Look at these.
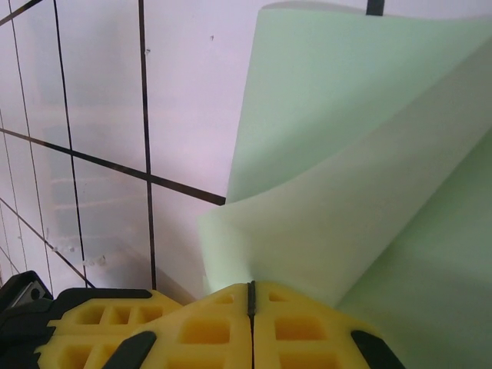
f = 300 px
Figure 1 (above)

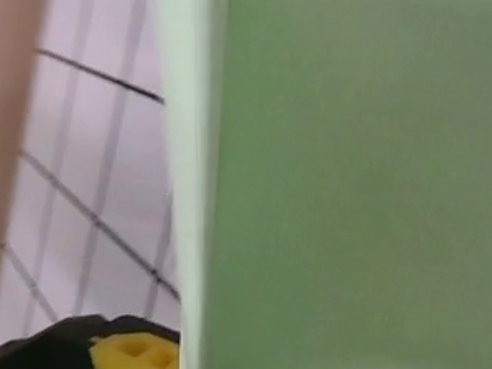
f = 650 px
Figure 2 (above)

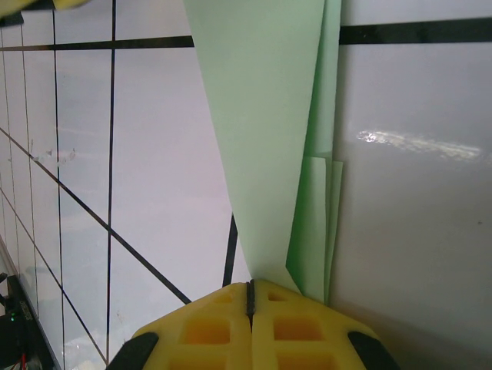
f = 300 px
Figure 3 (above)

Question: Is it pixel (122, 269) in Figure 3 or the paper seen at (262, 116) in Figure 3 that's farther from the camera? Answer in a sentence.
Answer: Looking at pixel (122, 269) in Figure 3 and the paper seen at (262, 116) in Figure 3, the one further back is pixel (122, 269) in Figure 3.

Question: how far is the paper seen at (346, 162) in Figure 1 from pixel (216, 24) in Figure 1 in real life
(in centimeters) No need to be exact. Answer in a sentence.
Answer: The estimated distance from the paper seen at (346, 162) in Figure 1 to pixel (216, 24) in Figure 1 is 6 cm.

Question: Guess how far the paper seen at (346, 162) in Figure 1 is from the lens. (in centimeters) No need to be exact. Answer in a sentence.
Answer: The range from the camera to the paper seen at (346, 162) in Figure 1 is 8 cm.

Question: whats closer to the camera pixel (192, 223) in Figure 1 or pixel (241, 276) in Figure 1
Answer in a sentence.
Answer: Between pixel (192, 223) in Figure 1 and pixel (241, 276) in Figure 1, the one closer to the camera is pixel (241, 276) in Figure 1.

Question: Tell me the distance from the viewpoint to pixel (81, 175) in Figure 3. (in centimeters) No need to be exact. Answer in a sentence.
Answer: Pixel (81, 175) in Figure 3 lies at roughly 20 cm from the camera.

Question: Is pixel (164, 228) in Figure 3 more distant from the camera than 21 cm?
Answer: No.

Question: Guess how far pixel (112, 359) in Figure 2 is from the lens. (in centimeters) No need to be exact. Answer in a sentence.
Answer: The distance from the camera to pixel (112, 359) in Figure 2 is 19 cm.

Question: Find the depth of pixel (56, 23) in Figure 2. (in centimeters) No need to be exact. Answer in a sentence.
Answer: Pixel (56, 23) in Figure 2 appears at a camera distance of 57 cm.

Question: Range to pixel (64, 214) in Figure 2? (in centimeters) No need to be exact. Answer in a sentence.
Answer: The estimated depth of pixel (64, 214) in Figure 2 from the camera is 52 cm.

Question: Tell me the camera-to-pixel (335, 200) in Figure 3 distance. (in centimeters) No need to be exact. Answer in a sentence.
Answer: Pixel (335, 200) in Figure 3 lies at roughly 7 cm from the camera.

